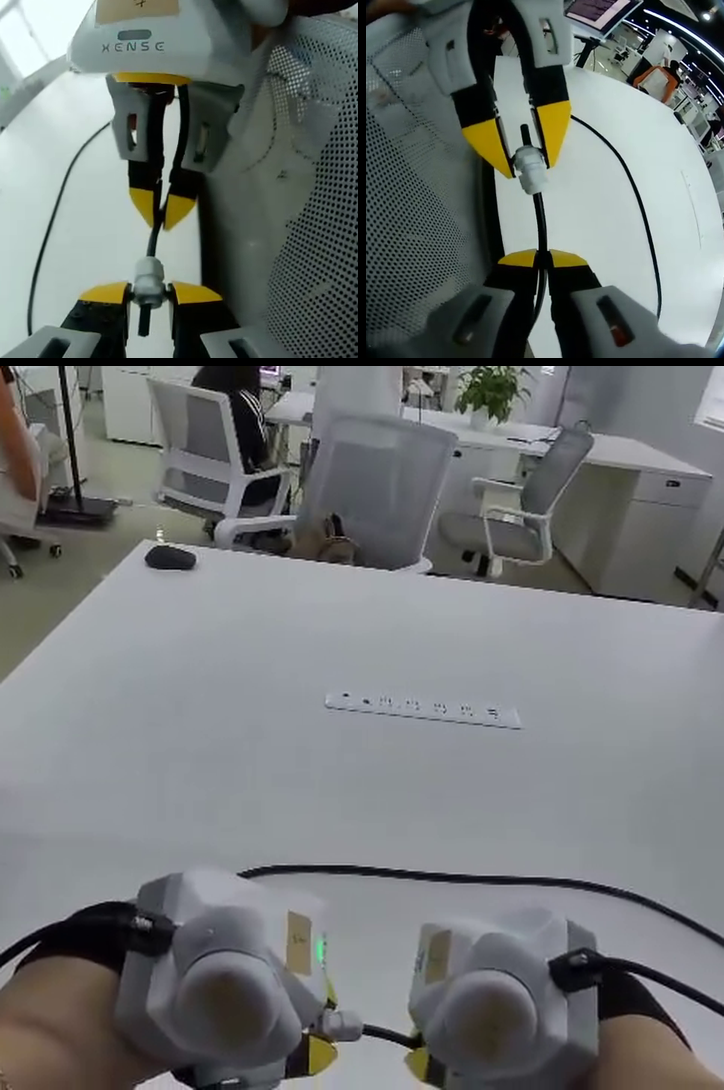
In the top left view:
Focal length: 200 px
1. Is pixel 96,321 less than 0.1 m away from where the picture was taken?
Yes
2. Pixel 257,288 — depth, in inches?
7 in
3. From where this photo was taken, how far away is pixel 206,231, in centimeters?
24 cm
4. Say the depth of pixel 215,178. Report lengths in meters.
0.29 m
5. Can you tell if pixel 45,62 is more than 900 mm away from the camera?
Yes
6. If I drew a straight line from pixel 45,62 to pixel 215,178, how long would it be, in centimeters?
249 cm
